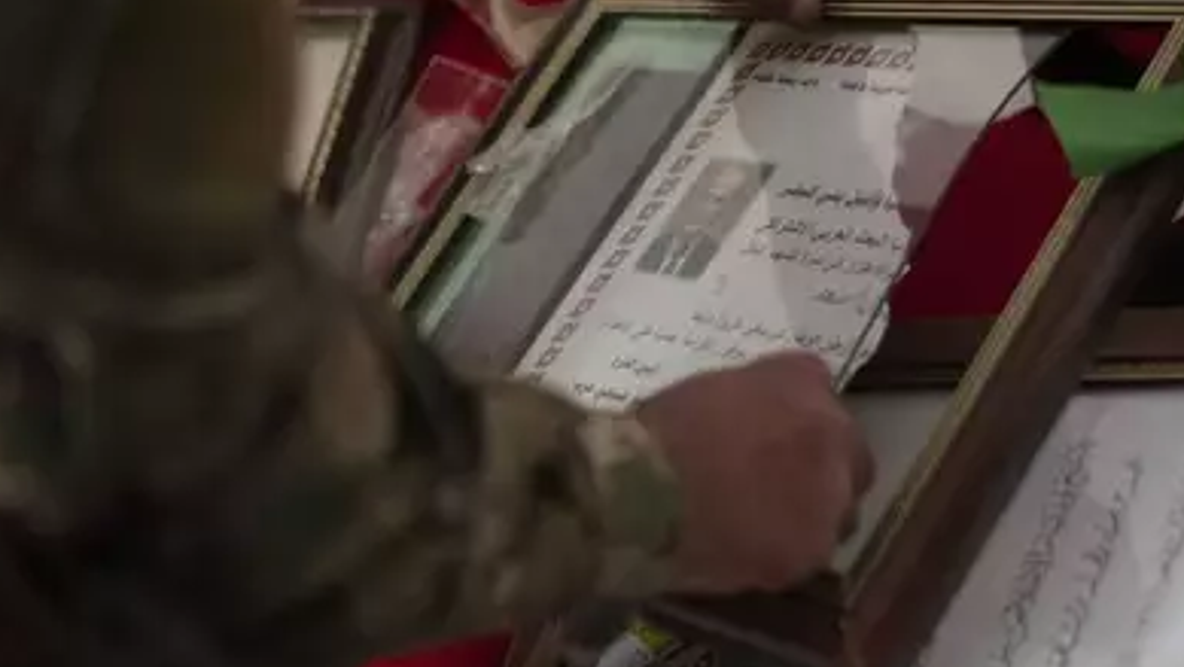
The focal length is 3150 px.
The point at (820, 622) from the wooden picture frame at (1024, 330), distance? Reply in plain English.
Roughly 0.16 m in a straight line.
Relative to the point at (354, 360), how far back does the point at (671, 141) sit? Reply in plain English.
Depth difference is 0.51 m.
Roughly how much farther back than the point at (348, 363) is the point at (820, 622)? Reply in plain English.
The gap is 0.22 m.
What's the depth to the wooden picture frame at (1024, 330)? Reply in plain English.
1.30 m from the camera.
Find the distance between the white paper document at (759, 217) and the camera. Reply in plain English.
About 1.47 m from the camera.
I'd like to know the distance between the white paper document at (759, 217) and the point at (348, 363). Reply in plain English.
approx 0.47 m
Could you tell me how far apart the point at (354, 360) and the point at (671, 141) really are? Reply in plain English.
Estimated: 0.53 m.
